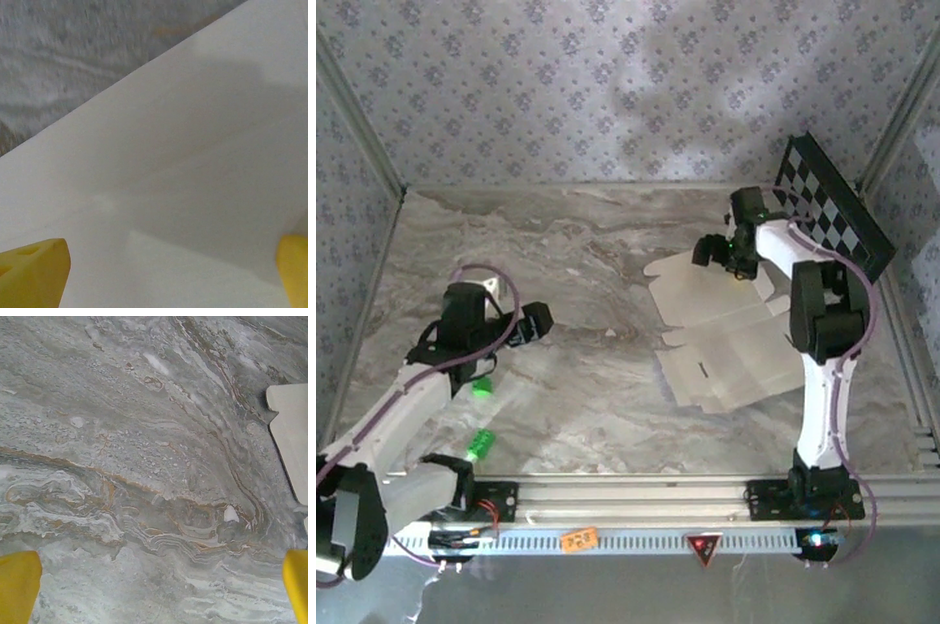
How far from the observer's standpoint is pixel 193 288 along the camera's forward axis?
10.9 centimetres

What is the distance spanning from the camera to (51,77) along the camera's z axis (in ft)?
0.401

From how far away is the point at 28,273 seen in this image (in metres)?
0.072

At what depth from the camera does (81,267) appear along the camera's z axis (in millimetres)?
132

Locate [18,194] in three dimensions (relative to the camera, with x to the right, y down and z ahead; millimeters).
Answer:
(-74, 22, 141)

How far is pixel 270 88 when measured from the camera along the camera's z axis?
0.087 m

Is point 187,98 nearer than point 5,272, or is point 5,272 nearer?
point 5,272

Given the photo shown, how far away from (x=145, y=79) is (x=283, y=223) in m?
0.078

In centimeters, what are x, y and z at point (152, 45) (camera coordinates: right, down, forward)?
(-0.1, -4.4, 10.1)

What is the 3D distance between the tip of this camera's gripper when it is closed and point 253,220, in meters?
0.032

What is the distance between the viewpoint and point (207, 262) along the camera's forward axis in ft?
0.344

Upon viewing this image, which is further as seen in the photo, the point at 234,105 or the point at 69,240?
the point at 69,240

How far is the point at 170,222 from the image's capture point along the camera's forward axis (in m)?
0.109

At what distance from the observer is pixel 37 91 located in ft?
0.416

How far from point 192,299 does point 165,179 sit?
0.182 ft

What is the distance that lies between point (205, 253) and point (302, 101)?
2.78 inches

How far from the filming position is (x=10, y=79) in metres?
0.132

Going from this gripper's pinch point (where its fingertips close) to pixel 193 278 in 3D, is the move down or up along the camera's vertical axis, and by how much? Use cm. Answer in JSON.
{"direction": "down", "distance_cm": 1.9}

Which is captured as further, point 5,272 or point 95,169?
point 95,169

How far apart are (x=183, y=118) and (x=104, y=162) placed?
0.042 m

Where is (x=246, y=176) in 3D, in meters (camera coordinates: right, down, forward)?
(0.035, 0.009, 0.092)

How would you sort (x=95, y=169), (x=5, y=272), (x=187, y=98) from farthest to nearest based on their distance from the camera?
(x=95, y=169), (x=187, y=98), (x=5, y=272)

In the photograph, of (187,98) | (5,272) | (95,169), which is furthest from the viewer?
(95,169)

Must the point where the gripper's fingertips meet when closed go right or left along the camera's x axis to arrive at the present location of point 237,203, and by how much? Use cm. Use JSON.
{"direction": "right", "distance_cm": 2.5}

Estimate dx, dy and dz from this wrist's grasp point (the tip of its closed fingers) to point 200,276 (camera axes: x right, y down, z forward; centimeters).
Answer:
(1.2, 1.8, 1.4)

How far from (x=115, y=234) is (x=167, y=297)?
0.038 meters

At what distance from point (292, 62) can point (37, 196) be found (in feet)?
0.436
